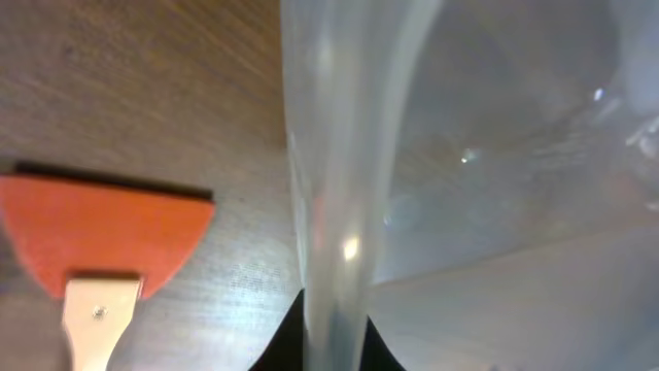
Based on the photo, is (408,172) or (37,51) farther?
(408,172)

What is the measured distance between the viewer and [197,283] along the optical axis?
0.213 m

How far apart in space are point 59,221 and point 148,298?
74 mm

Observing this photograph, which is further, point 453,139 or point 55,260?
point 453,139

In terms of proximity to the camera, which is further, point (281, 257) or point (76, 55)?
point (281, 257)

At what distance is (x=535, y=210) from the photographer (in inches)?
12.30

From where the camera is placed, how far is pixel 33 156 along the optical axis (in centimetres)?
14.7

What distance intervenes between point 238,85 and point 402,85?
10.2 centimetres

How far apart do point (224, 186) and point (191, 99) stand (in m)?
0.050

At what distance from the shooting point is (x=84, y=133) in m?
0.150

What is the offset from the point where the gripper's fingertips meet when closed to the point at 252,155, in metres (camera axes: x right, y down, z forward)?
(-0.042, -0.051, 0.088)

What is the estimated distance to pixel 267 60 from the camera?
0.533ft

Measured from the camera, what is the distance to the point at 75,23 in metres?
0.131

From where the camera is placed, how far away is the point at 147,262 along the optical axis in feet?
0.594

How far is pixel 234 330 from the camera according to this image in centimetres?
24.5

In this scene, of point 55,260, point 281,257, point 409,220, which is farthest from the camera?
point 409,220

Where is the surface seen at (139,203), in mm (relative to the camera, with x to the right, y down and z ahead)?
(-97, 9, 169)

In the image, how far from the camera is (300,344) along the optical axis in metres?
0.063

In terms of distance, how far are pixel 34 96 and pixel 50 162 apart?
0.098 feet

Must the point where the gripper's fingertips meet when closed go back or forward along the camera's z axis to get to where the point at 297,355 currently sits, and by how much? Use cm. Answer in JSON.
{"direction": "back", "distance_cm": 3.5}

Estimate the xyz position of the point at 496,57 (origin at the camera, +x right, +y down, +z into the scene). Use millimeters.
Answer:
(110, -85, 219)

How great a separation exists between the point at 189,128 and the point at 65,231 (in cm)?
7.6

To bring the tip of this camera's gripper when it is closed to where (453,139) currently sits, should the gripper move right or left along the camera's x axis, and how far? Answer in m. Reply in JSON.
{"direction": "right", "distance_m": 0.090}

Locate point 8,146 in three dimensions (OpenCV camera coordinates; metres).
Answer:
(-0.139, -0.017, 0.142)

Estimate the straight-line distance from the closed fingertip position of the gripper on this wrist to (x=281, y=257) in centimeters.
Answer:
13.6

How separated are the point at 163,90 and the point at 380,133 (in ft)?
0.426

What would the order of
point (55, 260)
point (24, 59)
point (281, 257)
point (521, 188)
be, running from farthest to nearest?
point (521, 188), point (281, 257), point (55, 260), point (24, 59)
